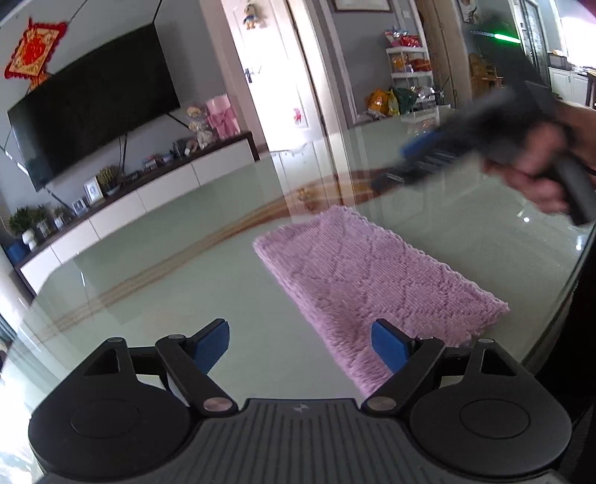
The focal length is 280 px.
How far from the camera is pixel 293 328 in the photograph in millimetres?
212

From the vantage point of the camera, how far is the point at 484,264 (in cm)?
20.7

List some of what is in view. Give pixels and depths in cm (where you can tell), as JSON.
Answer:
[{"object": "TV cabinet", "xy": [149, 194], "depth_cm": 146.9}, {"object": "glass table", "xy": [186, 298]}, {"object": "pink towel", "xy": [376, 276], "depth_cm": 22.8}]

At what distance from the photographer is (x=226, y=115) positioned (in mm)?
1594

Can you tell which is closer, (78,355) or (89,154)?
(78,355)

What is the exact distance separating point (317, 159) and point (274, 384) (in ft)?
1.628

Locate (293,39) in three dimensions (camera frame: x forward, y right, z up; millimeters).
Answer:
(1817, -45, 1866)

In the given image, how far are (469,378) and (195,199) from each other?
0.599 m

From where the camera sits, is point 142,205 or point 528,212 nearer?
point 528,212

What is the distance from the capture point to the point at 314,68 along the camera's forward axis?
1921mm

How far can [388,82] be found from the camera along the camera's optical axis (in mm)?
2049

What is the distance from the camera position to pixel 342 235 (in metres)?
0.298

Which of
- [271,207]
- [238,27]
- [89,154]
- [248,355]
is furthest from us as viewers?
[238,27]

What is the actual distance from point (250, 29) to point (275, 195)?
2.515m

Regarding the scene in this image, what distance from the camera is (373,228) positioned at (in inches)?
11.34

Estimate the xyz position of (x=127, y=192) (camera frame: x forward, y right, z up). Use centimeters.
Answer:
(141.5, -102.6, 40.8)

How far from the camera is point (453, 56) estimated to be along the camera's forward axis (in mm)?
2267

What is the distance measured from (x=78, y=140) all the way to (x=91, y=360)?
198.5 centimetres
